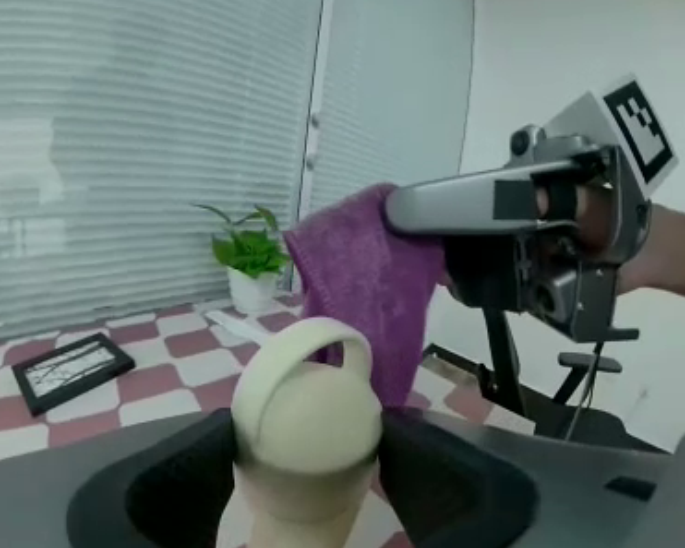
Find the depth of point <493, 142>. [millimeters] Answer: 1368 millimetres
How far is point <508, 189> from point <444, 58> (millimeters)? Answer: 1394 millimetres
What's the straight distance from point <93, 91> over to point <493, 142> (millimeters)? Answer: 1681 millimetres
